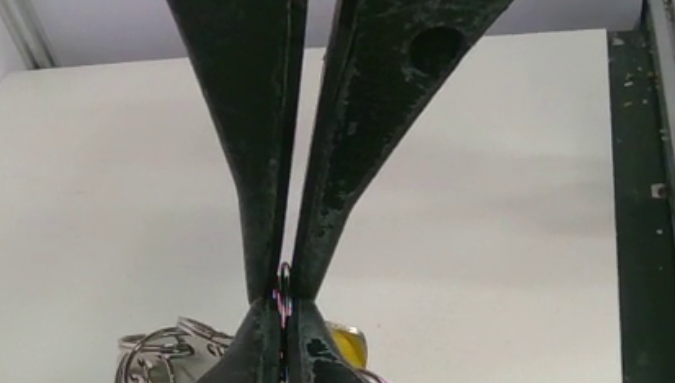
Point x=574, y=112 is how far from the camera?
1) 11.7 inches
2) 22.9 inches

2)

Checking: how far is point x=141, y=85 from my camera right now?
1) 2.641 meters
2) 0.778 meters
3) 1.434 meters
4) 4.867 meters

2)

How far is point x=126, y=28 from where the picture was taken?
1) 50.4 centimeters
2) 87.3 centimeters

2)

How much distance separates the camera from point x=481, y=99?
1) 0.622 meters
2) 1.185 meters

1)

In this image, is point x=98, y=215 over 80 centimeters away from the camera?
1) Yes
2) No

2)

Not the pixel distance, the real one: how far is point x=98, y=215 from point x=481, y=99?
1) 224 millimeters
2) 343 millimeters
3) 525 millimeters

2)

